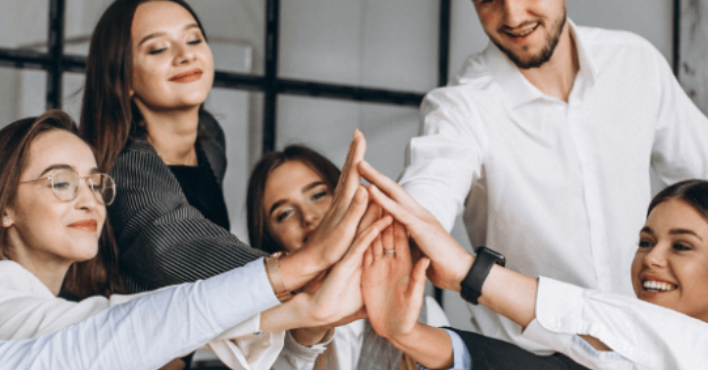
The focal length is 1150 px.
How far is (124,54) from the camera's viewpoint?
2323 millimetres

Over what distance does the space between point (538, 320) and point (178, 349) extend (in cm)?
53

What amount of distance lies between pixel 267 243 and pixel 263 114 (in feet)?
5.16

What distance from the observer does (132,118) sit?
7.61 feet

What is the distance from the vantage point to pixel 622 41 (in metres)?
2.70

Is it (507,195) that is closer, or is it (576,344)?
(576,344)

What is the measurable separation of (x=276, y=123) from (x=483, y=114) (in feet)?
5.44

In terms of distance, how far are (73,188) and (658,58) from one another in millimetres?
1432

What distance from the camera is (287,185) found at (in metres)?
2.55

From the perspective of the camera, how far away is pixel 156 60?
2.30 meters

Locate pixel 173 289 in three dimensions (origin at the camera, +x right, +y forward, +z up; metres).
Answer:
(-0.27, 1.74, -0.16)

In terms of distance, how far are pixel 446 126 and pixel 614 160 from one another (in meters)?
0.42

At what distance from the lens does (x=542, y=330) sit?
1.64 meters

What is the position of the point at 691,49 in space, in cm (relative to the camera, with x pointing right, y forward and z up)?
(110, 380, 44)

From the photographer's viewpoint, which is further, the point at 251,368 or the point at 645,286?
the point at 645,286

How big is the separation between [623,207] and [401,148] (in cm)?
195

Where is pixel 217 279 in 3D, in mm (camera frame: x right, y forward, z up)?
(-207, 1749, -144)

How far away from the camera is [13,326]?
1.85 m

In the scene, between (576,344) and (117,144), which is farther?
(117,144)

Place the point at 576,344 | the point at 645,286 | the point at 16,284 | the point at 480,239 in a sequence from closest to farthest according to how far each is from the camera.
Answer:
the point at 576,344
the point at 16,284
the point at 645,286
the point at 480,239

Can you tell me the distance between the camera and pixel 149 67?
7.55 feet

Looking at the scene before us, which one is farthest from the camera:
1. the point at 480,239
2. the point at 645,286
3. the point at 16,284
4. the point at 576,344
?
the point at 480,239

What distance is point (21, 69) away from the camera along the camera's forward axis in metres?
3.59
